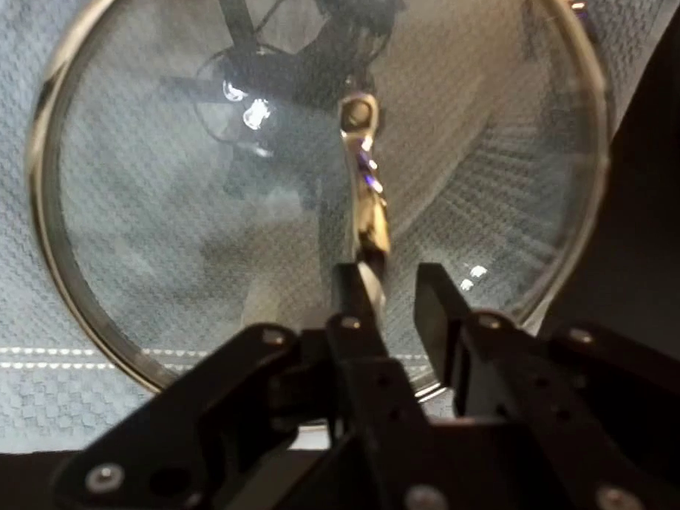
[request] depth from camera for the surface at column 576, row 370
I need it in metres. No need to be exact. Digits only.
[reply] 0.12
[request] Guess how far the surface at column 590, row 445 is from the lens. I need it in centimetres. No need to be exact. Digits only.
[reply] 8
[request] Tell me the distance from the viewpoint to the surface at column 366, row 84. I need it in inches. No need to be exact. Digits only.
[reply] 9
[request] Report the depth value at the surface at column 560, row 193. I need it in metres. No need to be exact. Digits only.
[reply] 0.26
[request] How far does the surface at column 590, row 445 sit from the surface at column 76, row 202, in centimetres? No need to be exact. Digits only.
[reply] 21
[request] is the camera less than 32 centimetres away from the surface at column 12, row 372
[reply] Yes.
